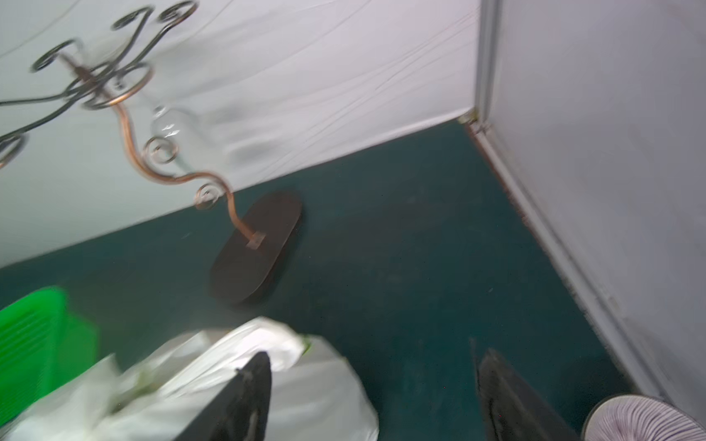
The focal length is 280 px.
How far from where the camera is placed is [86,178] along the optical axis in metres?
0.614

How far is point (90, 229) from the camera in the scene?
0.698 meters

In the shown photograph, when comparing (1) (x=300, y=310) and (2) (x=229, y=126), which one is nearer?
(1) (x=300, y=310)

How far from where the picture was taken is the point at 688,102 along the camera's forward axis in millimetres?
217

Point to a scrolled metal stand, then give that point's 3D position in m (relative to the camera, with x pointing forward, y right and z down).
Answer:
(256, 257), at (0.517, -0.169, 0.060)

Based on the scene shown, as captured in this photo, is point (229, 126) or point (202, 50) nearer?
point (202, 50)

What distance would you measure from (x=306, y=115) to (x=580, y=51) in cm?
44.4

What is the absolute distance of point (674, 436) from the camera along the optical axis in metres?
0.242

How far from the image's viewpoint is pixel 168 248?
619 millimetres

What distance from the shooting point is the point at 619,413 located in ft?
0.854

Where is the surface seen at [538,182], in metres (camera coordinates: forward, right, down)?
(0.448, 0.314, -0.060)

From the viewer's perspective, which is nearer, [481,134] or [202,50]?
[202,50]

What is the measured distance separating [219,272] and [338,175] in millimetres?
281

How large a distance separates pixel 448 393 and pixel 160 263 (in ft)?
1.910

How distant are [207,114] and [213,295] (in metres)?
0.313

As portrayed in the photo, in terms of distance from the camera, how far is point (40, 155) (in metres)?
0.560

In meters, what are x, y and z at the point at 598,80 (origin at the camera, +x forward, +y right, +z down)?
(0.306, 0.293, -0.156)

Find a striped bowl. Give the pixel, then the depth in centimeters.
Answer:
(653, 432), 25.0 centimeters

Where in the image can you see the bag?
(321, 399)

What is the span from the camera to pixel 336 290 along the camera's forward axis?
1.509ft
